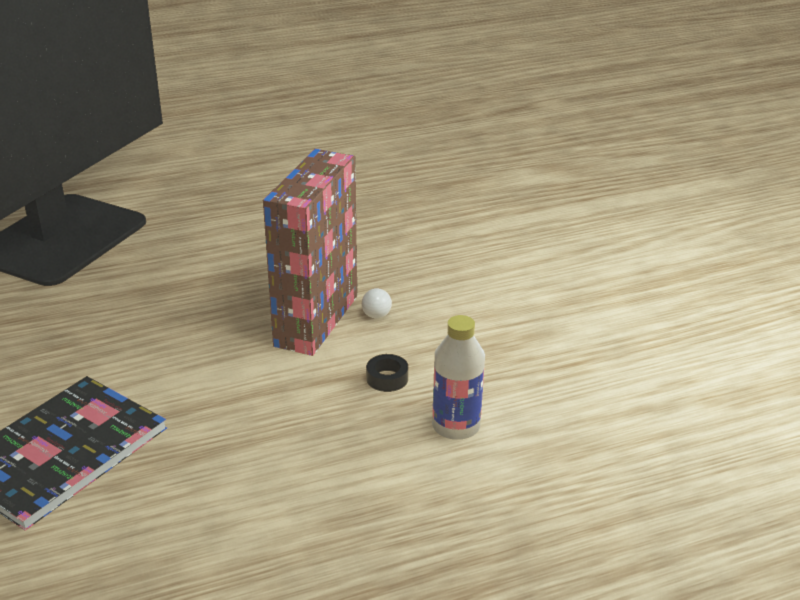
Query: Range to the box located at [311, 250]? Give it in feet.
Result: 4.2
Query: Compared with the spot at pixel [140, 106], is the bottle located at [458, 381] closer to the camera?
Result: Yes.
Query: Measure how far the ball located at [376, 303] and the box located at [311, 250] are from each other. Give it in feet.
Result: 0.5
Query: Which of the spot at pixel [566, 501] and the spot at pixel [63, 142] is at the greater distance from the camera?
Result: spot at pixel [63, 142]
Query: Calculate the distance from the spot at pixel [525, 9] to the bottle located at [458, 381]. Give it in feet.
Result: 5.0
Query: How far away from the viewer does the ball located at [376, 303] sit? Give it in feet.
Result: 4.6
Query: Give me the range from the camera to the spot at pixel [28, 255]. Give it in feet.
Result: 5.0
